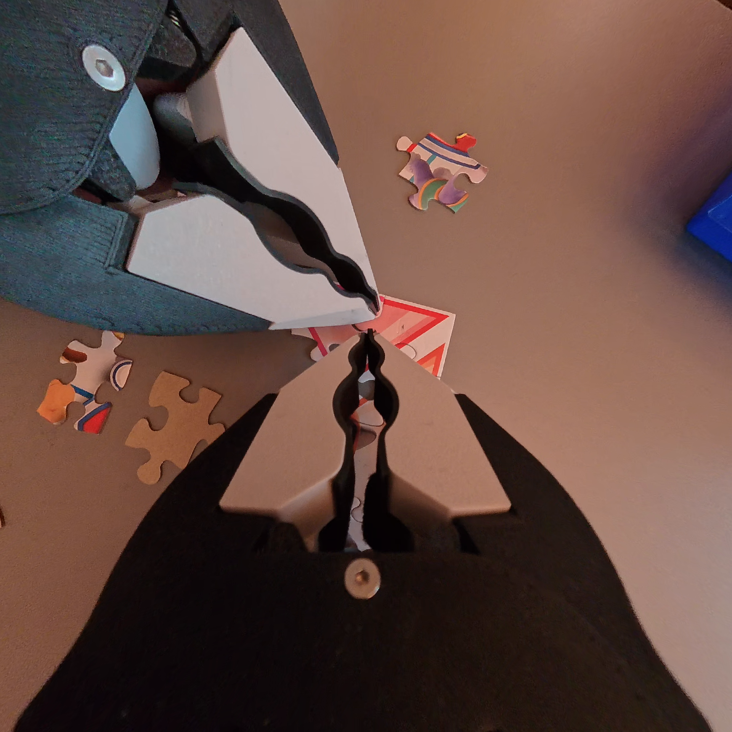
Tell me the distance from the camera to the surface at (158,134). (in centimetres)
8.7
Estimate the camera's range to the surface at (714,498). (in centimetres)
14.3
How much distance lies between the surface at (407,120) and the surface at (197,198), point to point? (in centimetres)
15.6
Measured from the camera, is the surface at (407,120) farther than the surface at (461,431)?
Yes.
Depth estimate for the surface at (144,76), please. (in centimetres)
6.7
So how far away from us is the surface at (197,198) in this picture? (in centimetres)
7.3
